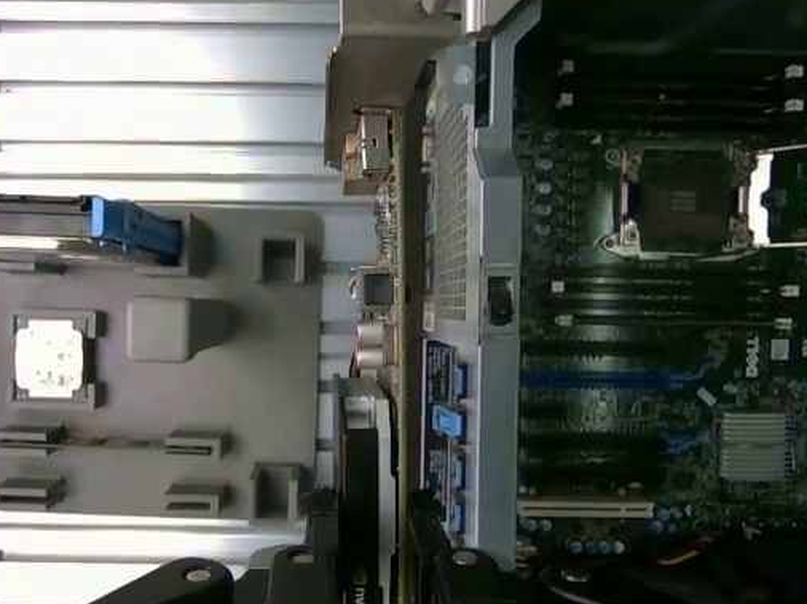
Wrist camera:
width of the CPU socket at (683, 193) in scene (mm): 84
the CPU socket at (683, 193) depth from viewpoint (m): 0.400
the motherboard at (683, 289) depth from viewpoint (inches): 15.9
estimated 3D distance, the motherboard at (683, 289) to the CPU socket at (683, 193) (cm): 6.2
